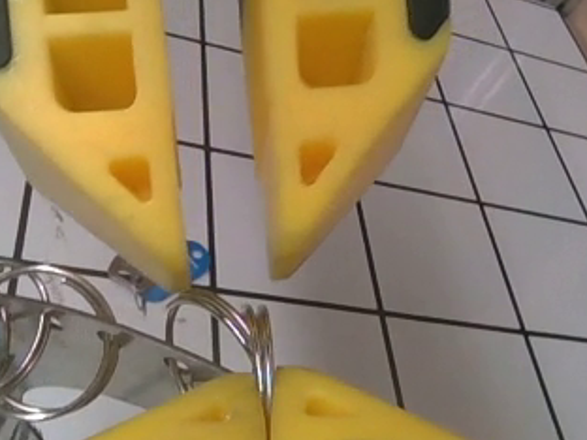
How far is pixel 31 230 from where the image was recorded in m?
0.366

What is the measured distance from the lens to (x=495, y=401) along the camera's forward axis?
427mm

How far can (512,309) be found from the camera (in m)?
0.476

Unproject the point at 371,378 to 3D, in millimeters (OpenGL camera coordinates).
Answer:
(40, -82, -401)

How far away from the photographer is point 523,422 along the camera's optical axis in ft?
1.397

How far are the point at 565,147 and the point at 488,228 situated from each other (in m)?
0.154

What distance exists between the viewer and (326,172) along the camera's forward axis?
98 millimetres

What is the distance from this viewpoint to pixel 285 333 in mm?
396

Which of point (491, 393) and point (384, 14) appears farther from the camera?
point (491, 393)

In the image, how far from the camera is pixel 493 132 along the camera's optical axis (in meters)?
0.588

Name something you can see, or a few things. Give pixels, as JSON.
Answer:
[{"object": "keyring", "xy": [258, 346]}]

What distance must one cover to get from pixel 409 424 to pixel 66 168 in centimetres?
5.1

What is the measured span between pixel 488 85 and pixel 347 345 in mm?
317

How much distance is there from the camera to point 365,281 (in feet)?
1.441

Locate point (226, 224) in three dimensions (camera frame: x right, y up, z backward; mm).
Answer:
(-38, -2, -420)

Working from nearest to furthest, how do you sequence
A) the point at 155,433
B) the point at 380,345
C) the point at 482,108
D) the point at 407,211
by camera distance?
the point at 155,433, the point at 380,345, the point at 407,211, the point at 482,108

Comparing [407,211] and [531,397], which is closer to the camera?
[531,397]

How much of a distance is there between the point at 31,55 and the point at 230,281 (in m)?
0.310
